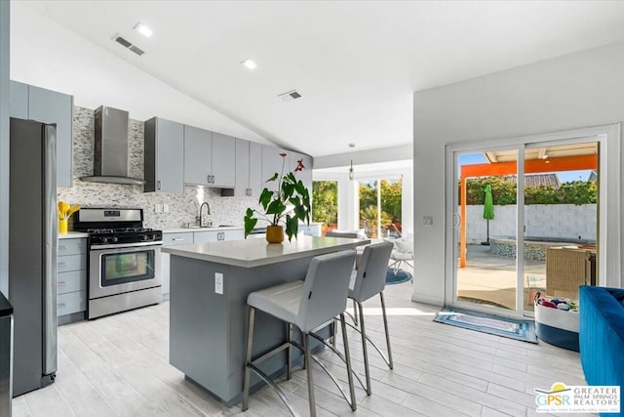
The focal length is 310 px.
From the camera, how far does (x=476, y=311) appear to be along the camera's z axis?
138 inches

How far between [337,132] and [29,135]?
4.18 metres

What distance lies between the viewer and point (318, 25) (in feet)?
10.0

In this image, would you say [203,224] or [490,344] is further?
[203,224]

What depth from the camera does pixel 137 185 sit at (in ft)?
14.1

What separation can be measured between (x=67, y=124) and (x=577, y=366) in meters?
5.23

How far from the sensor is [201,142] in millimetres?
4664

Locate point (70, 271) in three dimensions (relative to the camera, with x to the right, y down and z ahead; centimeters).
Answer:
(-251, 66, 321)

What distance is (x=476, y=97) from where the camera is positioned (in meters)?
3.45

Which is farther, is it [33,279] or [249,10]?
[249,10]

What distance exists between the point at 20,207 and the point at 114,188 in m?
2.31

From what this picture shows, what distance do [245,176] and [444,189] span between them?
126 inches

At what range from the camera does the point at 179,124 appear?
438cm

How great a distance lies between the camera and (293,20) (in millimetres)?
3047

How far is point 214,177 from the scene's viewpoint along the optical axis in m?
4.86

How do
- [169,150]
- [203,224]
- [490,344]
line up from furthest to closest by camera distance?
[203,224] → [169,150] → [490,344]

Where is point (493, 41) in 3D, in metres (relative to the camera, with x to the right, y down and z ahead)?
(1.71, -1.57, 2.91)

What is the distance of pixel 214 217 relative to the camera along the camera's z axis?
17.3 ft

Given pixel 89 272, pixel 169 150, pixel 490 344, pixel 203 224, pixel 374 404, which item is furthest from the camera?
pixel 203 224

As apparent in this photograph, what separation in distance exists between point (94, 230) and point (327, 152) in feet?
14.1

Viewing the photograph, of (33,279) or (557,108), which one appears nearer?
(33,279)

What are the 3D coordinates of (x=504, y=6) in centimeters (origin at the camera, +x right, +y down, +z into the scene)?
(157, -164, 251)

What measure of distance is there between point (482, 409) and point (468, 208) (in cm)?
238
